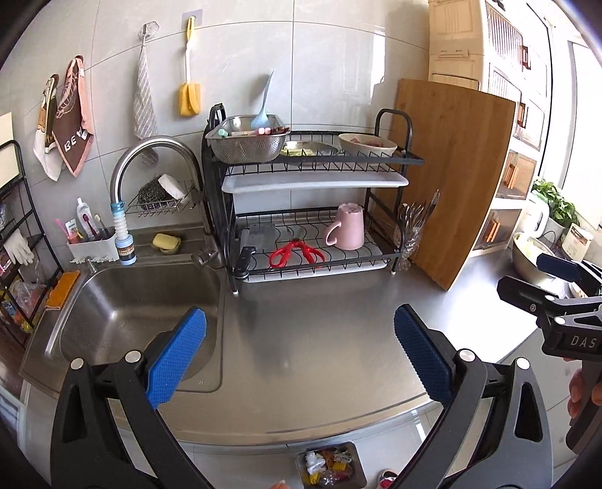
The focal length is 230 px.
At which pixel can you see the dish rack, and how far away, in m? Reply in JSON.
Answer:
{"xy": [312, 211], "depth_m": 0.708}

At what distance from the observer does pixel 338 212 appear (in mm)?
574

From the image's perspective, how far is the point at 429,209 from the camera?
471 mm

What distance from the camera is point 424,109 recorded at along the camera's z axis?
0.463 m

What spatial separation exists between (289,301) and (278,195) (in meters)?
0.315

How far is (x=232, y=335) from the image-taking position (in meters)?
0.426

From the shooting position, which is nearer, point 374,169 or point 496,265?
point 374,169

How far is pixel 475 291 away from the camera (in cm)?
51.0

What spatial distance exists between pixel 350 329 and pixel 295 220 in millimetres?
374

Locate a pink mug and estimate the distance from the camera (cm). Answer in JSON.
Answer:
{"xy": [348, 228], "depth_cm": 56.8}

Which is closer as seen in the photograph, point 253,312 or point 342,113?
point 253,312

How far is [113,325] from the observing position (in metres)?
0.590

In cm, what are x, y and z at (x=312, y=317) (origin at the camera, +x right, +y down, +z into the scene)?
(2.4, 15.8, 47.2)

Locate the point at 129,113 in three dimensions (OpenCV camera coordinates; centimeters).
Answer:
(-46.9, -35.4, 42.8)

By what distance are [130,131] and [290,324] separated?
660 millimetres

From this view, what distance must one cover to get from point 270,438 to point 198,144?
0.669 meters

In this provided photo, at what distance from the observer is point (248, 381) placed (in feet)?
1.140

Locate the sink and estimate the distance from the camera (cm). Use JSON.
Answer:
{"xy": [132, 309], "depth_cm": 65.8}

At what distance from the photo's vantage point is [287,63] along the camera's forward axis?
0.453m
